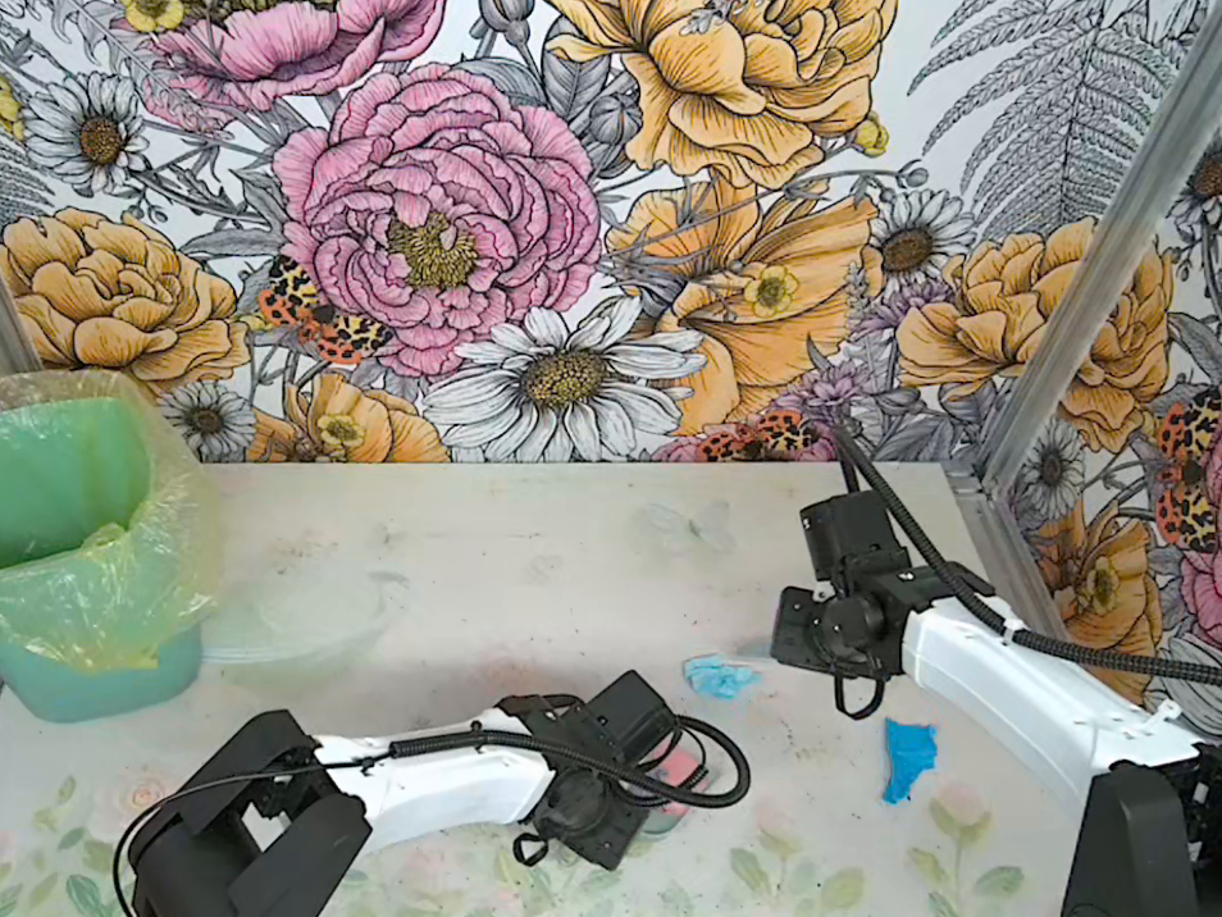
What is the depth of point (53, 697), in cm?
96.2
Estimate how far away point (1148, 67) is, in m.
0.902
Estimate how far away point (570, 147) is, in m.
0.953
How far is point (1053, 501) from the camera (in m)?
1.166
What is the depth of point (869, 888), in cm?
90.1
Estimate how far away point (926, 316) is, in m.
1.110
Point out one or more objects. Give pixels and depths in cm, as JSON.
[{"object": "green bin with bag", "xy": [68, 521], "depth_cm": 100.0}]
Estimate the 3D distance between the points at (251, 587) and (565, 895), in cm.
49.3
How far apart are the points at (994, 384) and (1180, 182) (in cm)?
29.5
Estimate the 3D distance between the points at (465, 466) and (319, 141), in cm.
45.1
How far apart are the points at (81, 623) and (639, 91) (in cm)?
69.4
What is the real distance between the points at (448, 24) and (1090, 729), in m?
0.754
